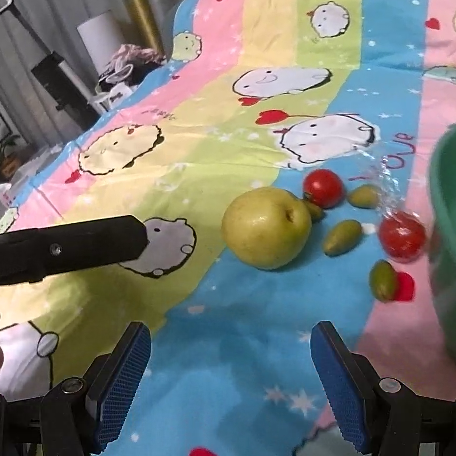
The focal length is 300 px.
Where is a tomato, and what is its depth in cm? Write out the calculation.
Pixel: (324, 188)
Edges: (304, 177), (342, 198)
Apparent size = √((342 − 304)² + (198 − 177)²) = 43 px
Real size ≈ 3.4 cm
Depth = focal length × real size ÷ apparent size = 300 × 3.4 ÷ 43 = 23.7 cm
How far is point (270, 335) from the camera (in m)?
0.169
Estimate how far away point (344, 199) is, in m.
0.230
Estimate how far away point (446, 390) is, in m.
0.116
